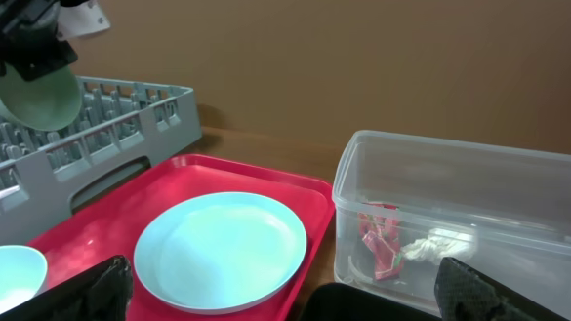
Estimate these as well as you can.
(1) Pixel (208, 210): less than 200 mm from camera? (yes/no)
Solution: no
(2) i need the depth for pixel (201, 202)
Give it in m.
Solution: 0.421 m
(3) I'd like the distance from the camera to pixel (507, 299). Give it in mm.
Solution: 68 mm
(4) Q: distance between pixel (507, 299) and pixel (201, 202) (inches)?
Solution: 15.3 in
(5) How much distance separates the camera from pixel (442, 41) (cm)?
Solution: 49.5 cm
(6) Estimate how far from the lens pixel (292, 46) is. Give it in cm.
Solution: 58.0 cm
